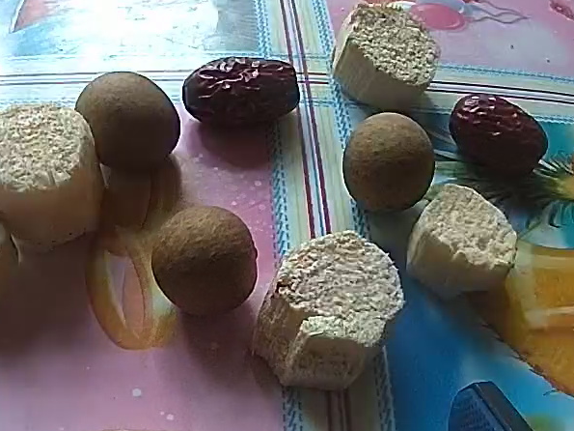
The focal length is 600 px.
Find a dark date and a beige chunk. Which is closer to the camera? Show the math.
Dark date: pixel (234, 92), depth ≈ 14.5 cm
Beige chunk: pixel (331, 305), depth ≈ 10.7 cm
Depths: 10.7 < 14.5
Answer: beige chunk
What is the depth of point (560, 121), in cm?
16.2
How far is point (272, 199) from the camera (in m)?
0.14
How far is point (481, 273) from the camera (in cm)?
11.8
